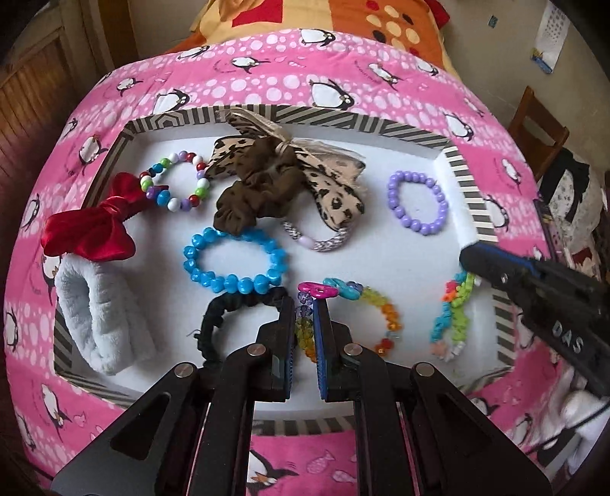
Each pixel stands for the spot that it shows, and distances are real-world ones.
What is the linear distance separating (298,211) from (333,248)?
0.04m

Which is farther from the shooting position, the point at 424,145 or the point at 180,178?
the point at 424,145

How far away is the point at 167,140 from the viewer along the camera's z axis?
0.617 ft

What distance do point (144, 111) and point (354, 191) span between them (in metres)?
0.27

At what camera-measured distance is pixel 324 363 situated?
0.08 meters

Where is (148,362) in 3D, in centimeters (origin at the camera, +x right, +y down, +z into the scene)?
(-10.2, 7.4, 11.9)

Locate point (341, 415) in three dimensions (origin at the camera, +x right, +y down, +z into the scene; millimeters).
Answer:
(25, 107, 123)

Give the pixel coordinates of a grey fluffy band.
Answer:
[95, 317]

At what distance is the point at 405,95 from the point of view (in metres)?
0.25

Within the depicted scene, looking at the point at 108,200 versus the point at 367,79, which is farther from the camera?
the point at 367,79

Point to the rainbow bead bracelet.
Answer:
[385,309]

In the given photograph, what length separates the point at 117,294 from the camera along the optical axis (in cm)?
10.2

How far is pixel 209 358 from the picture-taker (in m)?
0.12

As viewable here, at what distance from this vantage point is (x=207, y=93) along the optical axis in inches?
8.49

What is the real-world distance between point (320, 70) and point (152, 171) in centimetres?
23.5

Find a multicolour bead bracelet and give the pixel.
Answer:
(175, 183)

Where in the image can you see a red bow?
(92,225)

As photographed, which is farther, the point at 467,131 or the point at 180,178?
the point at 467,131

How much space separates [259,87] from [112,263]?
235 millimetres

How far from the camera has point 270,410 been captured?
120mm

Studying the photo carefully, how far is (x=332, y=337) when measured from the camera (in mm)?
90

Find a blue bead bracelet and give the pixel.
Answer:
(236, 263)

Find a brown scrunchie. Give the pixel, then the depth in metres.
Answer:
(252,195), 0.139 metres
